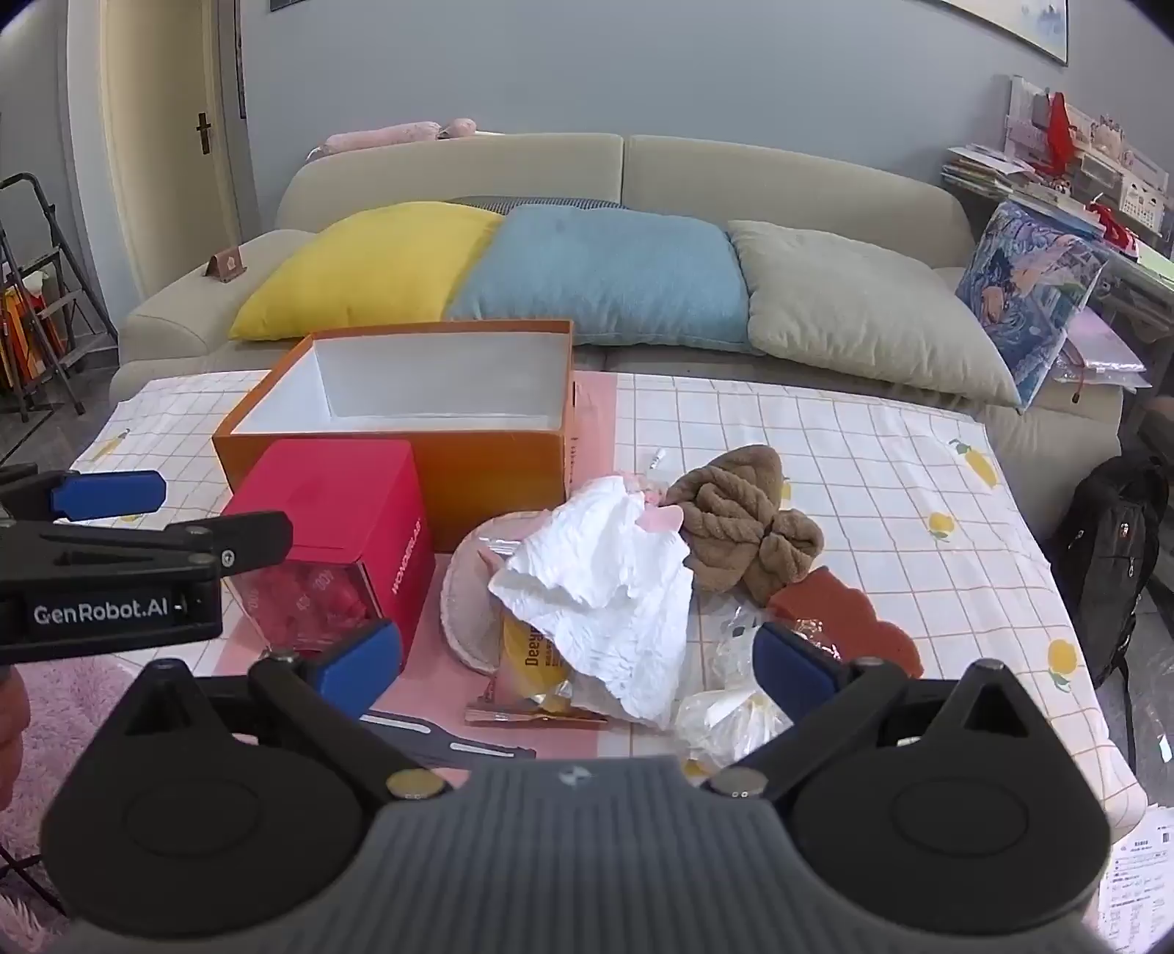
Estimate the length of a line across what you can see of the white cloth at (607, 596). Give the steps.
Actual size ≈ 12.7 cm
Opposite edges: (547, 524), (678, 681)
Size in the image = √((678 - 547)² + (681 - 524)²) = 204 px
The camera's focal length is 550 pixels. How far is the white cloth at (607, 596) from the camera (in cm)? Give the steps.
Depth = focal length · actual size / size in the image = 550 · 12.7 / 204 = 34.2 cm
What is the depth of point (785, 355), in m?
0.66
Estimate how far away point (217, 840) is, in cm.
4.0
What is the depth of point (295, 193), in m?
1.23
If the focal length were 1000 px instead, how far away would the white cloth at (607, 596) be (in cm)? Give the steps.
Depth = focal length · actual size / size in the image = 1000 · 12.7 / 204 = 62.3 cm
